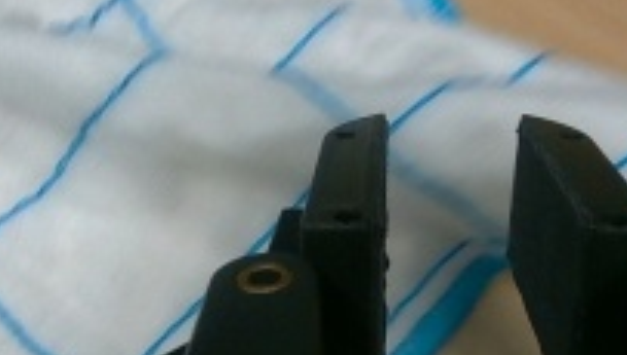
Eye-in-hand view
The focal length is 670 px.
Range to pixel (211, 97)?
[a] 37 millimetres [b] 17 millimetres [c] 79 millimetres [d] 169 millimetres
d
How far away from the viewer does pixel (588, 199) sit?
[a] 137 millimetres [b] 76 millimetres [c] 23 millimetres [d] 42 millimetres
b
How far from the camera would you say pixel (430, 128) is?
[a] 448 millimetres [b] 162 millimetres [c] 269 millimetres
b
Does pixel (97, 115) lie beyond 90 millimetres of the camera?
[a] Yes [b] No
a
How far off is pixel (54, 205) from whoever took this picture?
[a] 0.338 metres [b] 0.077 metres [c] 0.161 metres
c
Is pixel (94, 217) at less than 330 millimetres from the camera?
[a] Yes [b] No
a
